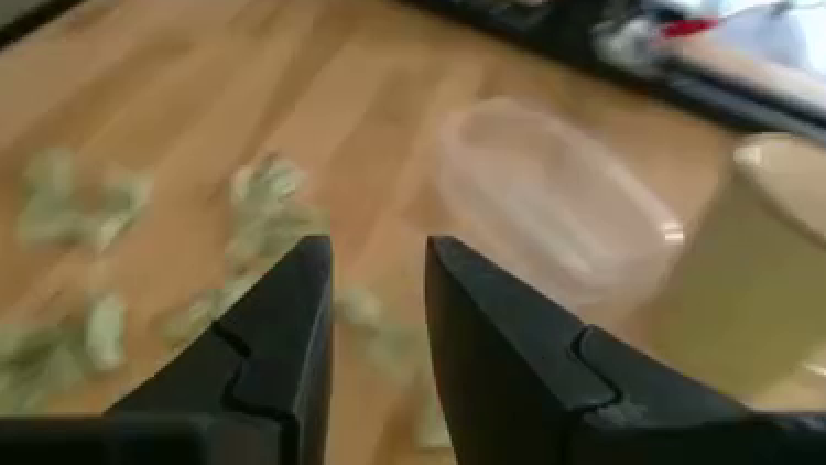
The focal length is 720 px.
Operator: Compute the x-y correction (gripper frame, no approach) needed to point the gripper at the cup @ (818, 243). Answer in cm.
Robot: Shift 20.8 centimeters right and 9.4 centimeters down.
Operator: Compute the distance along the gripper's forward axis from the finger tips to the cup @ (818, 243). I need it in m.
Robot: Roughly 0.187 meters ahead of the tips.
